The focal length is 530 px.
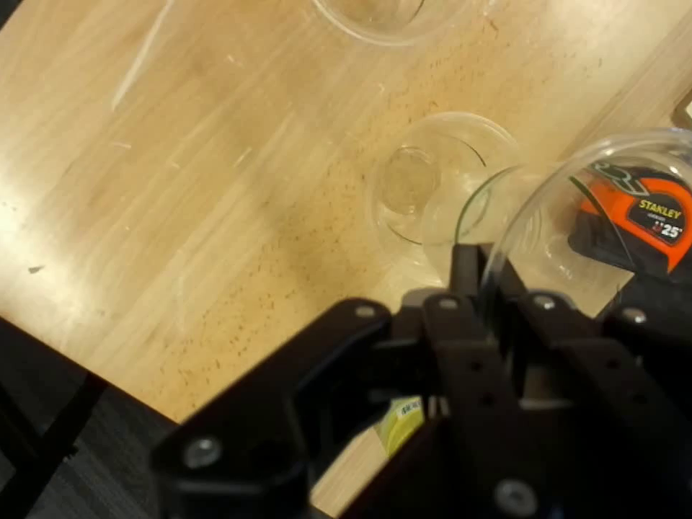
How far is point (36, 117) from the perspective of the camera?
36.2cm

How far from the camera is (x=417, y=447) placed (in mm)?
84

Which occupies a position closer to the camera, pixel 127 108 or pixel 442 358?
pixel 442 358

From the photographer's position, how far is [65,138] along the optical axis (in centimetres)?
36.6

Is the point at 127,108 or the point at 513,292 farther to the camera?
the point at 127,108

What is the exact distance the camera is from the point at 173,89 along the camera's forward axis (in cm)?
36.4

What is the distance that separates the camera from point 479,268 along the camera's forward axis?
0.153 metres

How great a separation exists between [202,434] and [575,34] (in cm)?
39.2

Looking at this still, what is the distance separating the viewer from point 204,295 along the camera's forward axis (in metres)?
0.394

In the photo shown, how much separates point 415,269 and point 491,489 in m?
0.336

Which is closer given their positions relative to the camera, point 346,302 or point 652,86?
point 346,302

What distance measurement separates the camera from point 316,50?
0.364 metres

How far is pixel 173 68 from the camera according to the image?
0.361m

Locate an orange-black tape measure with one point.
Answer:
[651,217]

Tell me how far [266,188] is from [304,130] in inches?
1.92

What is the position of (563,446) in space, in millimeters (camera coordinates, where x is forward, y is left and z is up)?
(83, -35, -30)

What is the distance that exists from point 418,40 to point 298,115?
9.9 centimetres

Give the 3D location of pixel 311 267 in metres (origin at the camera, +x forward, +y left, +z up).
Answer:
(0.395, 0.025, -0.006)
